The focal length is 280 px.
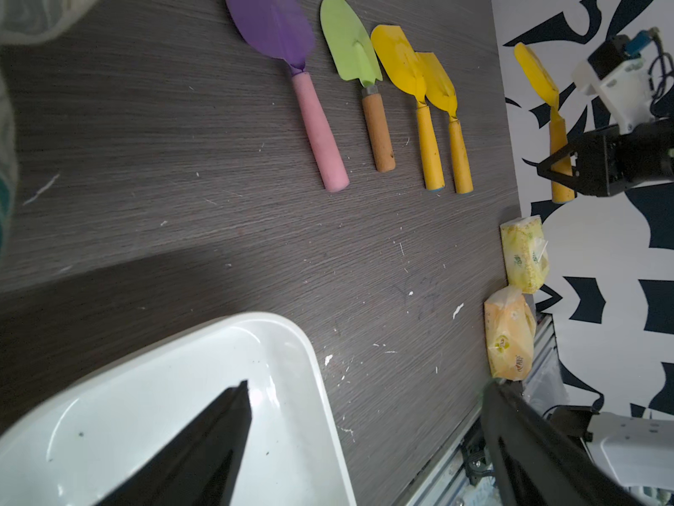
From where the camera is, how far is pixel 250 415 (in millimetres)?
101

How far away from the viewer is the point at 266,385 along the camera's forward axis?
0.251m

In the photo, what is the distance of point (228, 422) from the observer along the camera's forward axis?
3.55 inches

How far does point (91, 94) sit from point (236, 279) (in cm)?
14.8

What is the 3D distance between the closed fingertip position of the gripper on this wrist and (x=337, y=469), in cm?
16.7

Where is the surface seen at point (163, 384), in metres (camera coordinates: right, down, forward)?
(-0.119, 0.085, 0.209)

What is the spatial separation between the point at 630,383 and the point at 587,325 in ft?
0.433

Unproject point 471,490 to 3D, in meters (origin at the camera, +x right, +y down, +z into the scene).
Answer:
(0.204, 0.333, 0.418)

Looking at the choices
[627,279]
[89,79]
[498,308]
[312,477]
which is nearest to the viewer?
[89,79]

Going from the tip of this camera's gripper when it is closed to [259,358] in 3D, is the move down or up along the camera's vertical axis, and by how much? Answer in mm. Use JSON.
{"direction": "down", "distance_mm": 35}

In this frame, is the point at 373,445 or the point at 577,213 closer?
the point at 373,445

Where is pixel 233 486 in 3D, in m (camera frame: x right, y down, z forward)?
(-0.032, 0.068, 0.092)

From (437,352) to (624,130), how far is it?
320mm

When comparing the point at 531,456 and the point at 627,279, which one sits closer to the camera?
the point at 531,456

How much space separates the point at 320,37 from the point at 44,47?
0.221 meters

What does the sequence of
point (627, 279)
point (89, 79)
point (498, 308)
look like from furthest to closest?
point (627, 279), point (498, 308), point (89, 79)

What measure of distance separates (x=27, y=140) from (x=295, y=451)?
0.919ft

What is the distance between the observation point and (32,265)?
0.586ft

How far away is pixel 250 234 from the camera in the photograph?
0.251 m

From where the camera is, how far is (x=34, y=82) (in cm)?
18.0

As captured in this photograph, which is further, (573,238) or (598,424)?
(573,238)

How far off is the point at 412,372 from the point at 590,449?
231 mm

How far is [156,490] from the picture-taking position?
2.59 inches

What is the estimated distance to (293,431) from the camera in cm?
25.5

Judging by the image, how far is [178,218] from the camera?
221 millimetres

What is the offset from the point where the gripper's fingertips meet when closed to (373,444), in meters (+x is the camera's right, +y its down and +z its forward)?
(0.034, 0.154, 0.226)

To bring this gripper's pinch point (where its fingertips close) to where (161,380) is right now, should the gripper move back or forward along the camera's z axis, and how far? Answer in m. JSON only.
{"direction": "forward", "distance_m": 0.112}
